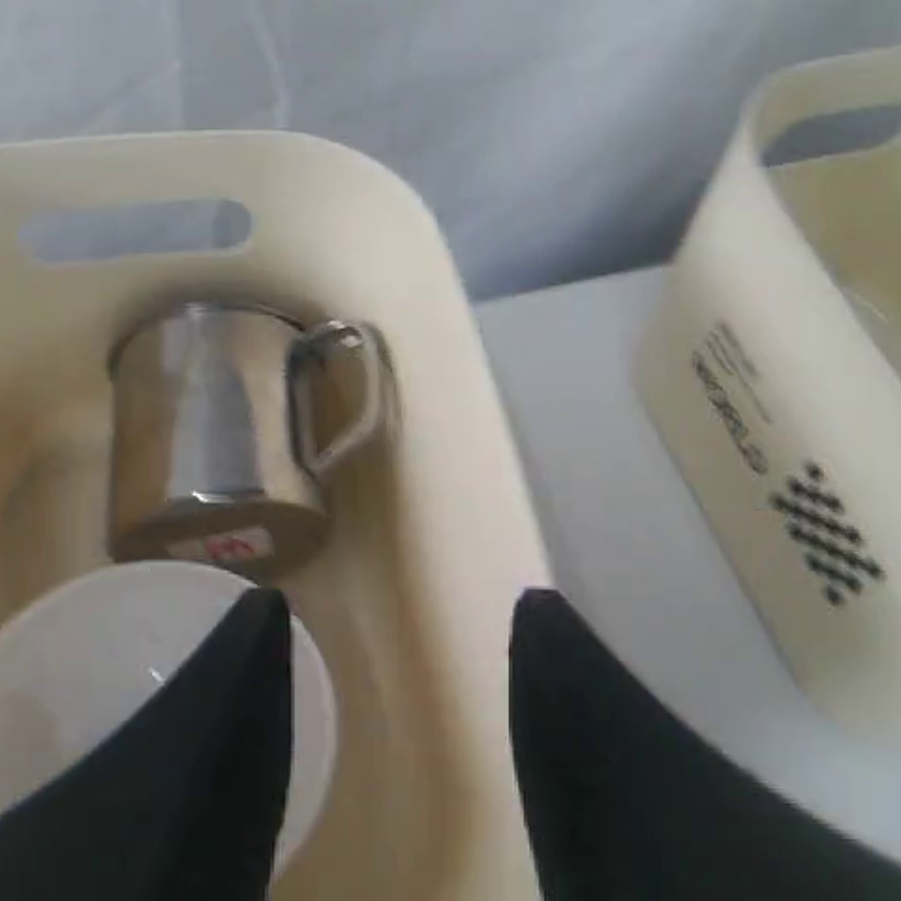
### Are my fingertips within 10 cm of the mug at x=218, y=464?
no

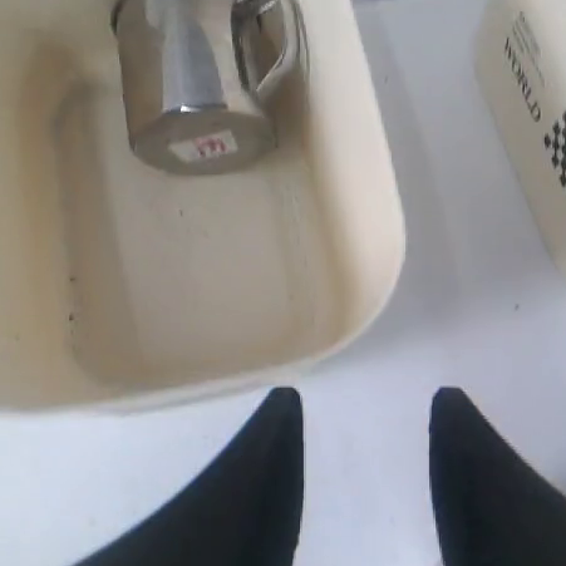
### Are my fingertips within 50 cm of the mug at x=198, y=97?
yes

